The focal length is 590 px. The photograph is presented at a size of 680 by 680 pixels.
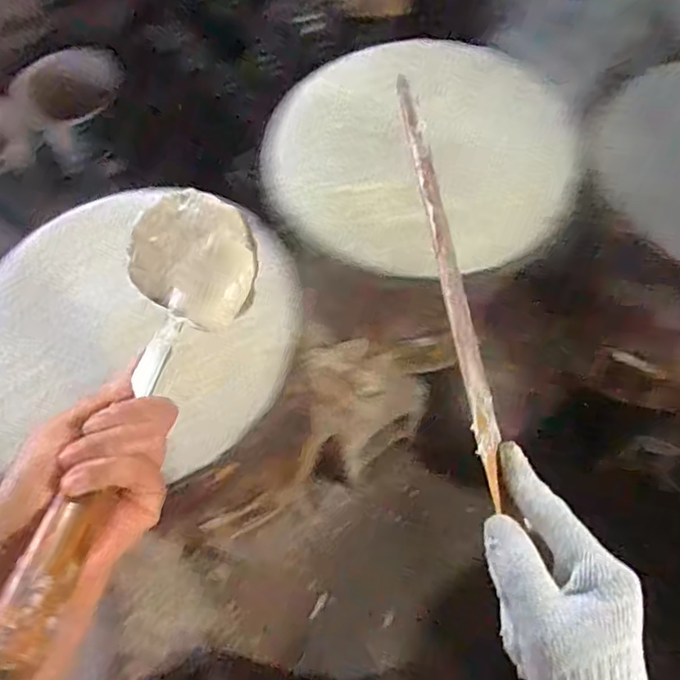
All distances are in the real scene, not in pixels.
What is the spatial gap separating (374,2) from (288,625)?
1.27m

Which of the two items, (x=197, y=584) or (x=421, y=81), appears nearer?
(x=421, y=81)

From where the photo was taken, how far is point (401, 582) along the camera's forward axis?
1.38 metres

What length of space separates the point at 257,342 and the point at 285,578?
0.90m

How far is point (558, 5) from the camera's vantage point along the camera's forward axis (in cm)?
109.0

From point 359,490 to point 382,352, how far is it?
561 mm

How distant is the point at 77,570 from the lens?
10.64 inches

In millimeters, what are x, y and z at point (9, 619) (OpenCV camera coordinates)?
(-138, 117, 245)

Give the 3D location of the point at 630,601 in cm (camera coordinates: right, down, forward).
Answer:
(15.7, 14.2, 31.7)

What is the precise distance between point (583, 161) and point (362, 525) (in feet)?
3.20

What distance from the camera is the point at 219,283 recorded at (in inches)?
17.80

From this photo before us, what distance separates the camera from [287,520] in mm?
1385

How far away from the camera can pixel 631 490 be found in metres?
1.28

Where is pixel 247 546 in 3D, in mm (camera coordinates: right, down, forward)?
(-214, 476, 1348)

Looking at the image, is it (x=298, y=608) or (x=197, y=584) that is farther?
(x=298, y=608)

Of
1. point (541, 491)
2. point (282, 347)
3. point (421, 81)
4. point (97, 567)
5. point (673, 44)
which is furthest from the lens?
point (673, 44)

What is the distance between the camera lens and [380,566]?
1395 mm

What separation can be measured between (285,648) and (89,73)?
1631 mm

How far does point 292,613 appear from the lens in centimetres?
135.5

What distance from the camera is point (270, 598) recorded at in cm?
135.2

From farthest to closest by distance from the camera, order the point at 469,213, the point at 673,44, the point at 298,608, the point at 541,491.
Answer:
the point at 298,608 > the point at 673,44 > the point at 469,213 > the point at 541,491

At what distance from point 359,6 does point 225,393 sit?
0.65 meters

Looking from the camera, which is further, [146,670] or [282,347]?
[146,670]
